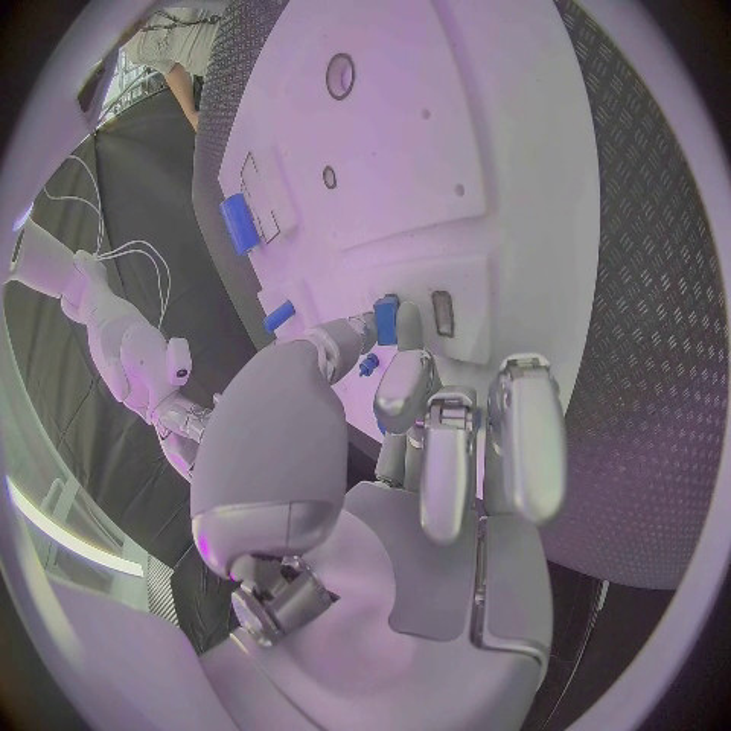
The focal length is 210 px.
The scene depth at the spot at x=346, y=265 is 0.150 meters.
Comparing the spot at x=414, y=206 and the spot at x=284, y=276, the smaller distance from the camera belongs to the spot at x=414, y=206.
Seen from the camera, the spot at x=282, y=302 lies at a depth of 0.245 meters.
